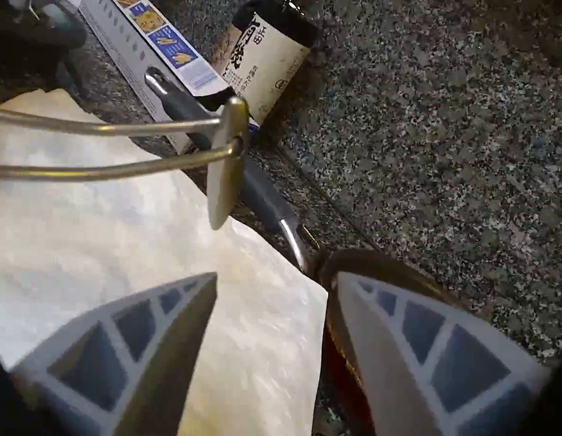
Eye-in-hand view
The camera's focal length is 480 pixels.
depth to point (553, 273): 40.4 cm
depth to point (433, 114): 46.8 cm
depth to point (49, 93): 35.8 cm
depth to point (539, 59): 40.7 cm
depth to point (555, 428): 6.6 cm
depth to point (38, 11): 36.6 cm
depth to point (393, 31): 49.3 cm
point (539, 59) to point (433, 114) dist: 11.1 cm
